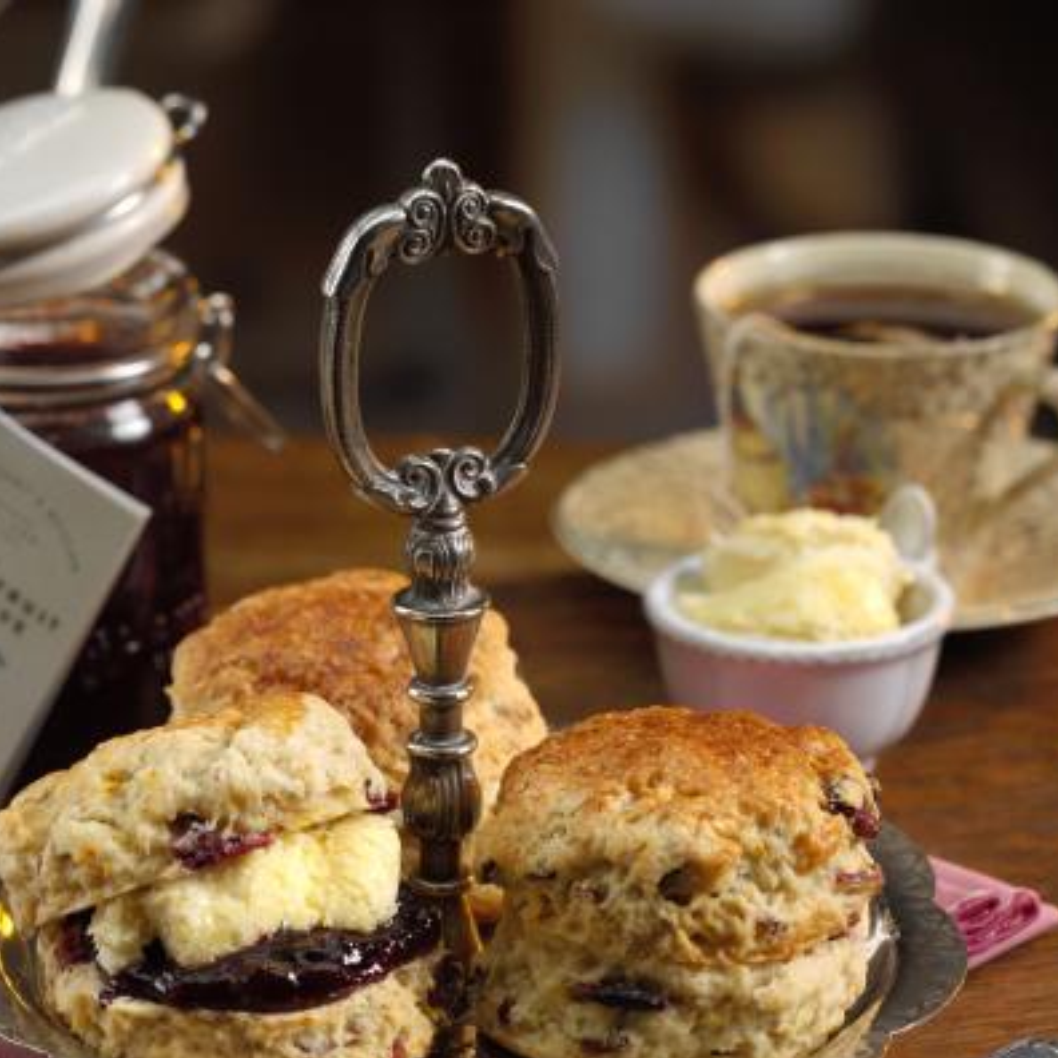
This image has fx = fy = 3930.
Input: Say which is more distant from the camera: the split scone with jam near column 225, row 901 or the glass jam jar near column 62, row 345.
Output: The glass jam jar, it's more distant.
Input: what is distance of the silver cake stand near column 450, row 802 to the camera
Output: Depth: 75.6 centimetres.
